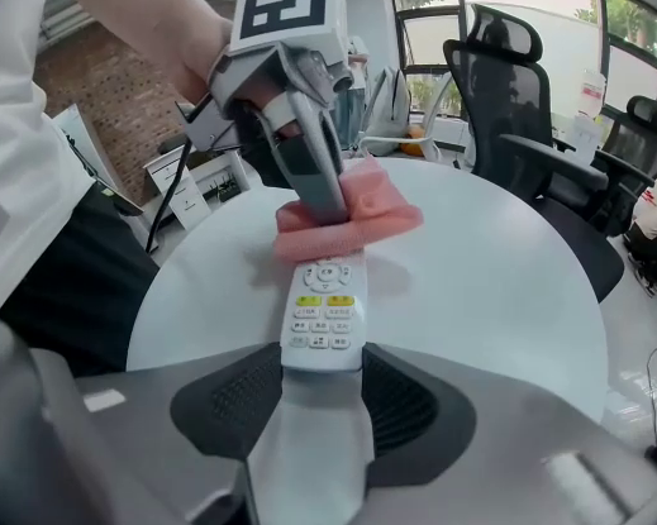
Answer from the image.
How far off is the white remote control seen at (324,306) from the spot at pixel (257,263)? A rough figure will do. roughly 11 cm
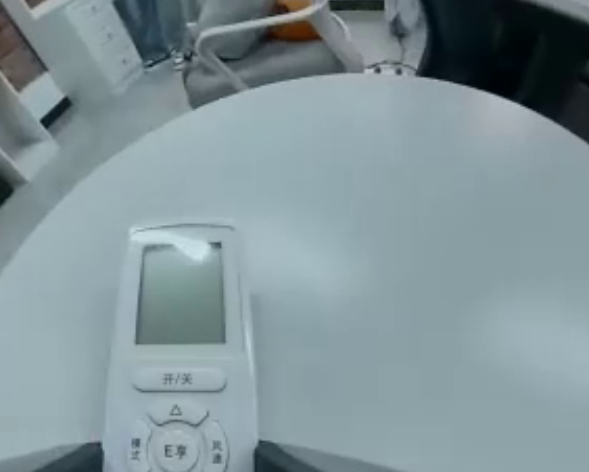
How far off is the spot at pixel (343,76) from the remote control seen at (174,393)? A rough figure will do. roughly 25 cm
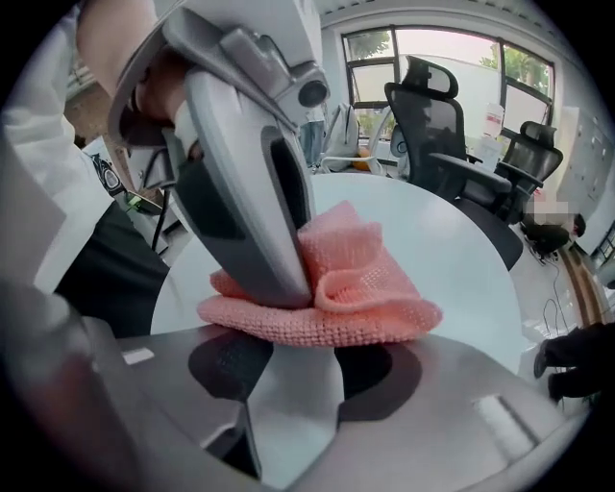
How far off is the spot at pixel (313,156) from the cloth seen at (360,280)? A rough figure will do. roughly 259 cm
